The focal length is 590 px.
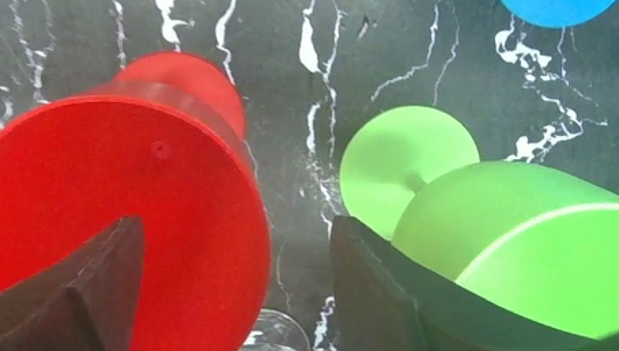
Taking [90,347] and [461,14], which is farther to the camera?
[461,14]

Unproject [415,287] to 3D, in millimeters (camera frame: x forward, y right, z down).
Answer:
(98, 17, 18)

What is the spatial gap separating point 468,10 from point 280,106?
105mm

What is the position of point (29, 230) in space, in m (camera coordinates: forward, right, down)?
(0.159, -0.079, 0.016)

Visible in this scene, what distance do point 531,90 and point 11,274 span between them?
26.2 cm

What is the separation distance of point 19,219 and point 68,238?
0.067 ft

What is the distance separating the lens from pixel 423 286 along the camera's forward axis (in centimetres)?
9.8

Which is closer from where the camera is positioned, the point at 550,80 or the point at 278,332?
the point at 550,80

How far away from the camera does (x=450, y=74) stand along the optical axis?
1.011 feet

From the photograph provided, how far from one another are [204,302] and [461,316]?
0.098 m

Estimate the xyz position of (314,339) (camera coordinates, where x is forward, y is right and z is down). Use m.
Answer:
(0.344, 0.002, 0.094)

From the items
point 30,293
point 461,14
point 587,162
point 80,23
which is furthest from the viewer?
point 587,162

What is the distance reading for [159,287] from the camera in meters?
0.177

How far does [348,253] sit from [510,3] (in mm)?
219

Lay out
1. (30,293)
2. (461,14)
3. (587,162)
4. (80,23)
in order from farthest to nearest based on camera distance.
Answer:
(587,162) → (461,14) → (80,23) → (30,293)

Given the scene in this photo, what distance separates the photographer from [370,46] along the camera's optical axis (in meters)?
0.299

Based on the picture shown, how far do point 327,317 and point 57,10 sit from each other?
21.9 cm

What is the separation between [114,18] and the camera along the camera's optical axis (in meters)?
0.280

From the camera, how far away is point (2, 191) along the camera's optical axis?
146 millimetres

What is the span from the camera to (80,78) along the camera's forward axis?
0.286 metres

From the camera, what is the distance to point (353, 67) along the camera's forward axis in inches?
11.85

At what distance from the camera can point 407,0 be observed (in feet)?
0.967
